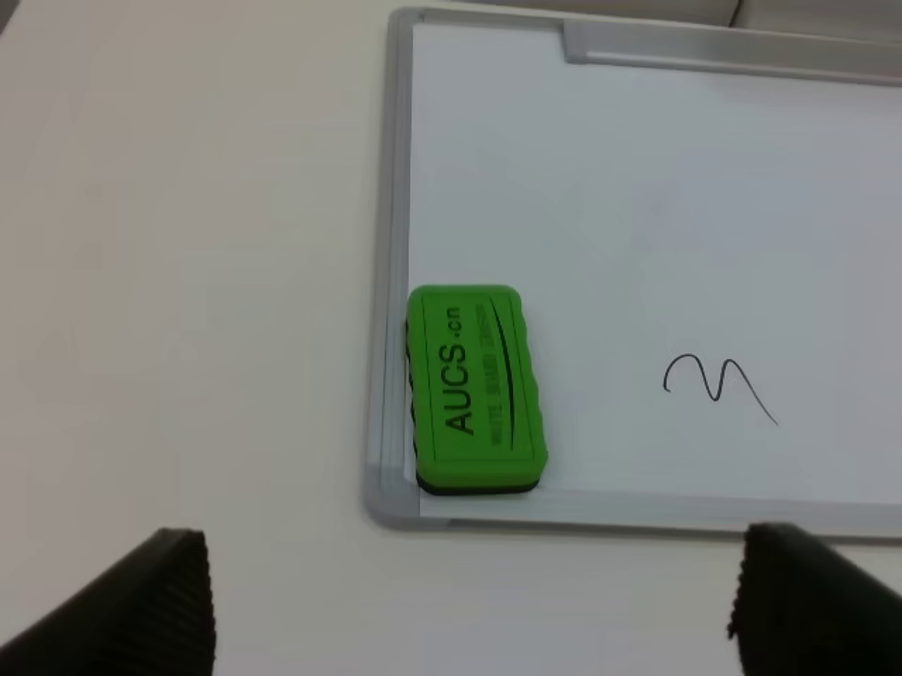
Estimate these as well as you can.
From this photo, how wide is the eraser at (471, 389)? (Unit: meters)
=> 0.059
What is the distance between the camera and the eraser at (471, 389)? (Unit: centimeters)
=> 40.2
